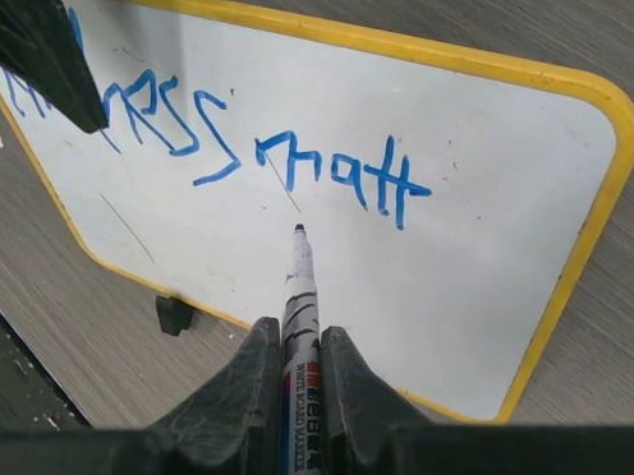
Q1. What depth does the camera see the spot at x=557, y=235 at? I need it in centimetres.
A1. It's about 18 centimetres away.

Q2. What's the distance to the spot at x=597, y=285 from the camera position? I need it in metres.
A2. 0.31 metres.

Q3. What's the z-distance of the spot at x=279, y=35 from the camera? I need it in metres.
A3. Roughly 0.18 metres from the viewpoint.

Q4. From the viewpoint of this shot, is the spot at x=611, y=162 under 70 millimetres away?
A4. No

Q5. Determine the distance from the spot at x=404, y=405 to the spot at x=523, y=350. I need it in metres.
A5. roughly 0.16 metres

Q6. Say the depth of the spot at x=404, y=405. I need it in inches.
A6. 4 inches.

